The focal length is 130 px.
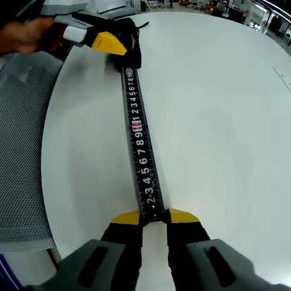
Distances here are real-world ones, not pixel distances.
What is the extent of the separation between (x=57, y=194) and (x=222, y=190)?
213mm

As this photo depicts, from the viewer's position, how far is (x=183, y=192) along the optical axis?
0.406 ft

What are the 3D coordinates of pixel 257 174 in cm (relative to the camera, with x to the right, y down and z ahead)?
(14.2, 3.6, 11.4)

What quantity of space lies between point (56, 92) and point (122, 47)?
0.171 meters

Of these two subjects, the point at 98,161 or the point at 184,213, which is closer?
the point at 184,213

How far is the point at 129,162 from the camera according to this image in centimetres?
14.1

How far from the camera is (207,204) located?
11.6 centimetres

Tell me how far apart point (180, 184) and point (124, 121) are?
0.326 ft

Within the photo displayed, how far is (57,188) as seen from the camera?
0.143 metres

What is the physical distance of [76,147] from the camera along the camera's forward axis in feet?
0.512

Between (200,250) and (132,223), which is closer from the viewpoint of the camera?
(200,250)

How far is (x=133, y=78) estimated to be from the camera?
163 mm

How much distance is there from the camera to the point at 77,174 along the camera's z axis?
0.145m

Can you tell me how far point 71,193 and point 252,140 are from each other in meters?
0.249

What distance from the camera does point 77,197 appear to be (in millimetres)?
136

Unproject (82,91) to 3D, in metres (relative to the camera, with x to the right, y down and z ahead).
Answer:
(-0.110, -0.093, 0.188)

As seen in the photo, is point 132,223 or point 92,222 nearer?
point 132,223
